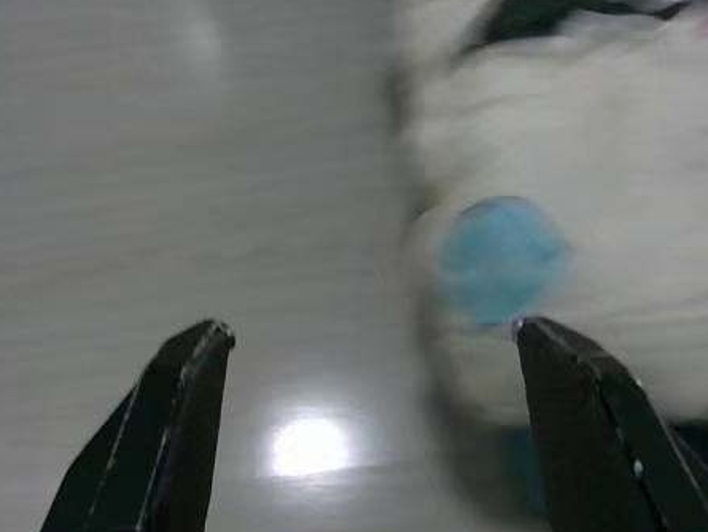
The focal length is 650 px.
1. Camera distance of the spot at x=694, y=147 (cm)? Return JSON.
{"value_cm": 40.0}
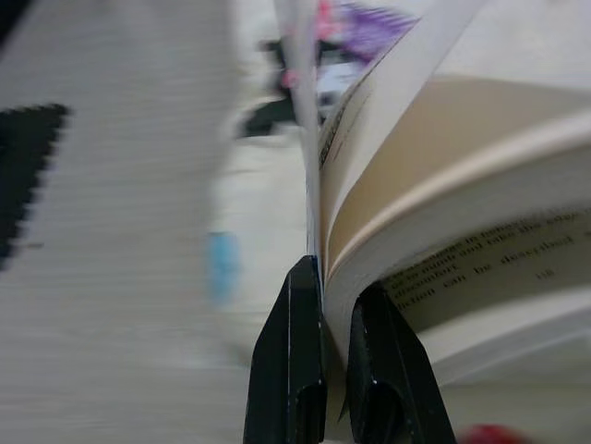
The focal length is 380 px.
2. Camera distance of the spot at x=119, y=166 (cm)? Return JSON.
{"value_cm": 86.1}
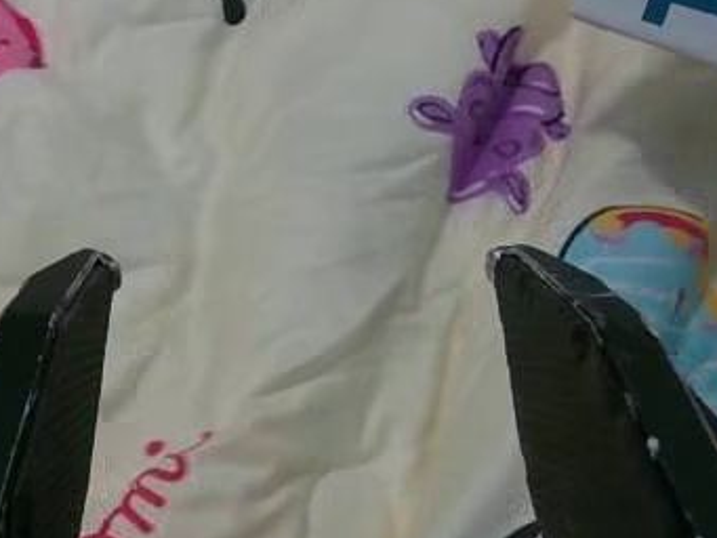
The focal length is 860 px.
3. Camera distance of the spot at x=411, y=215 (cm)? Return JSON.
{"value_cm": 36.2}
